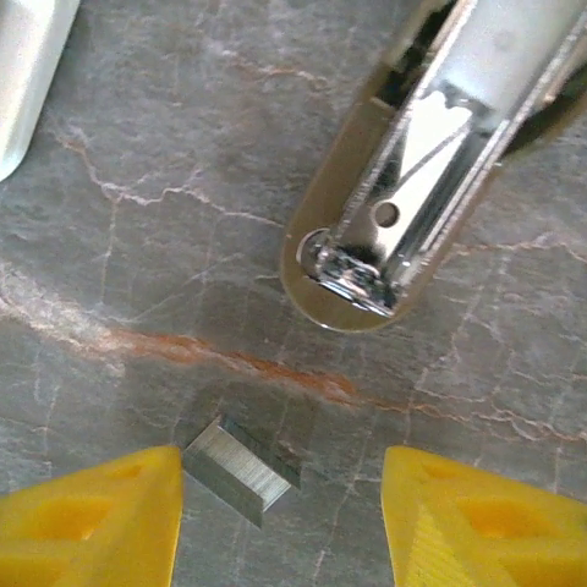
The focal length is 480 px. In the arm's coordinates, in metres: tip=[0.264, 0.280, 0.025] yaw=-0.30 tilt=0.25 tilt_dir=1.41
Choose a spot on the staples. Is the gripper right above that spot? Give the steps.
Staples: at (240, 462)
Going straight down, the gripper lands at: (284, 446)
Offset right in the picture ≈ -0.009 m
Offset up in the picture ≈ -0.004 m
Picture right, in the arm's axes = (cos(yaw), sin(yaw)) = (cos(-0.30), sin(-0.30)) = (0.955, -0.296)
Picture up, in the arm's axes = (-sin(yaw), cos(yaw)) = (0.296, 0.955)
Move = offset right * picture right + offset up * picture up = -0.009 * (0.955, -0.296) + (-0.004) * (0.296, 0.955) = (-0.010, -0.001) m
New position = tip + move = (0.264, 0.280) + (-0.010, -0.001) = (0.254, 0.279) m
Length of the move = sqrt((-0.010)^2 + (-0.001)^2) = 0.010 m
Lined up (within 0.02 m)? 0.010 < 0.02, so yes
